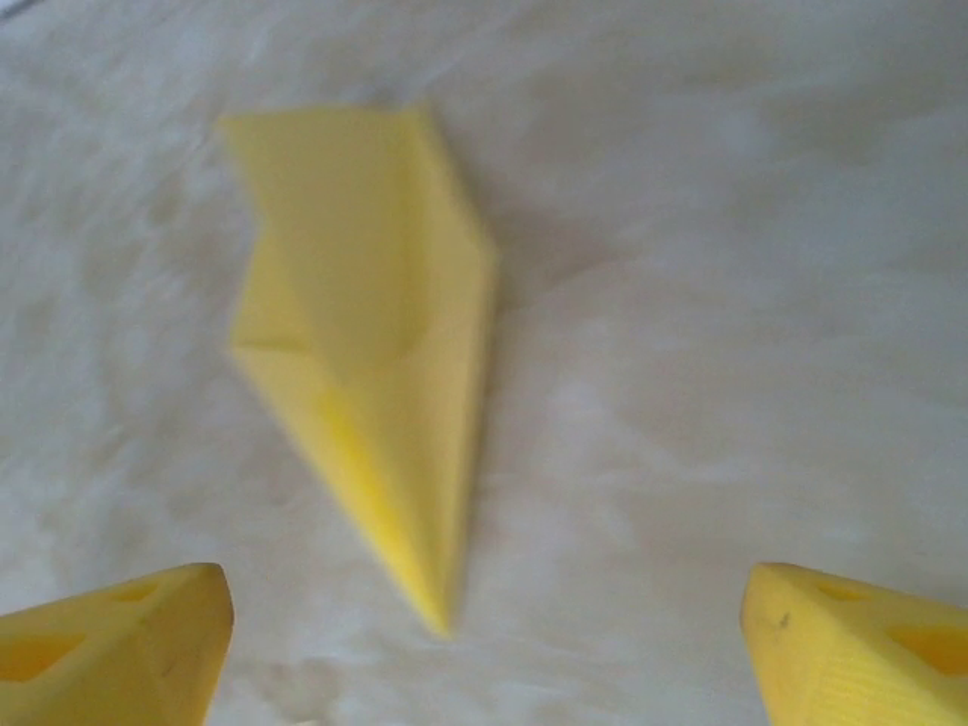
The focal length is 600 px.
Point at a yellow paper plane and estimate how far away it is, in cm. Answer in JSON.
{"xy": [360, 328], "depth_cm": 21.3}
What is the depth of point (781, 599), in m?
0.083
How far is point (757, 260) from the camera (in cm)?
17.7
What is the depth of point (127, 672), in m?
0.069
